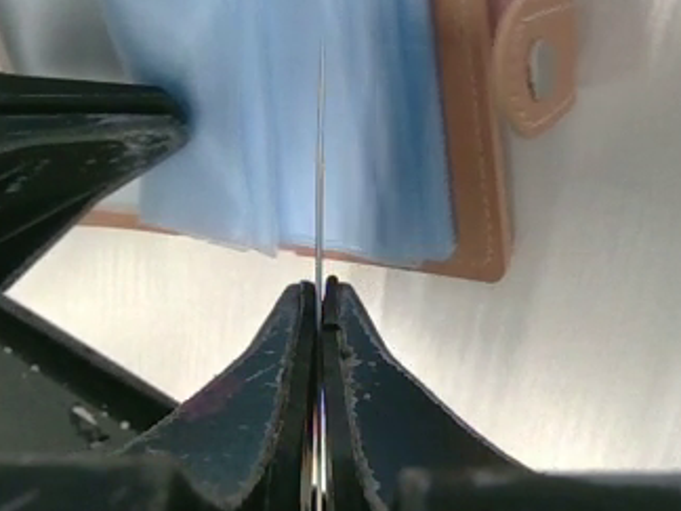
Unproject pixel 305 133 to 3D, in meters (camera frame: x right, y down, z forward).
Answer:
(-0.008, -0.028, 0.190)

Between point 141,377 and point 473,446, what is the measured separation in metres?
0.220

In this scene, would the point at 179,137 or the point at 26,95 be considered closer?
the point at 26,95

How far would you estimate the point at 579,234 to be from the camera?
0.170 meters

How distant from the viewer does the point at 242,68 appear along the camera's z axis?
193mm

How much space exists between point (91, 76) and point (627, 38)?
0.150 meters

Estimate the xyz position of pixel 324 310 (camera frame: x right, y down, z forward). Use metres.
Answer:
(-0.002, 0.008, 0.127)

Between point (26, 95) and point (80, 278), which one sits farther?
point (80, 278)

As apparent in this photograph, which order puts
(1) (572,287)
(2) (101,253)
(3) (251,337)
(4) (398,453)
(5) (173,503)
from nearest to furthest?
(5) (173,503), (4) (398,453), (1) (572,287), (3) (251,337), (2) (101,253)

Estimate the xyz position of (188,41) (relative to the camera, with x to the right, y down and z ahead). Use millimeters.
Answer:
(-38, -53, 201)

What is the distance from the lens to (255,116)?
19.6 cm

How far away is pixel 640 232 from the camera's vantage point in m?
0.163

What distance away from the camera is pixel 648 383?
176mm

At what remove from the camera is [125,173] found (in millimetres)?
213

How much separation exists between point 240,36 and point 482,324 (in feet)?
0.288

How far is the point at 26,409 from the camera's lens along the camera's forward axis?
333 mm

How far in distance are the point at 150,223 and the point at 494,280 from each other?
10.4cm

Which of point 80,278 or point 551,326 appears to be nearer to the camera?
point 551,326

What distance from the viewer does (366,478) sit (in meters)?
0.069

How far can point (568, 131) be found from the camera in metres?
0.162

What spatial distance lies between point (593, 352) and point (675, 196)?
41mm

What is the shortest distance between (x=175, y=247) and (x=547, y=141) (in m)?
0.124

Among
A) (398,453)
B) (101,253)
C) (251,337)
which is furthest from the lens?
(101,253)
